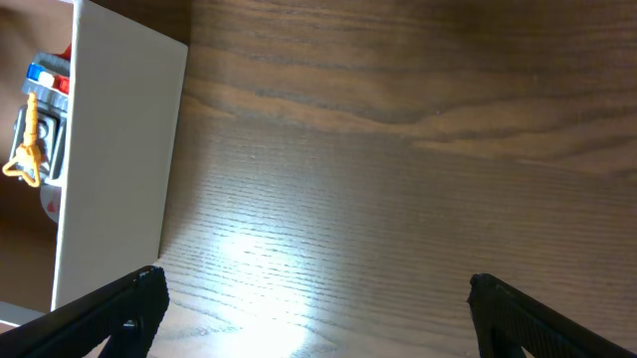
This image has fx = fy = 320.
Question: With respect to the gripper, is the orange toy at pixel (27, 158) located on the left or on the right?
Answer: I'm going with left.

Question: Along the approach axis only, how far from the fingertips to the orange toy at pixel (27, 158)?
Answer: Around 0.112 m forward.

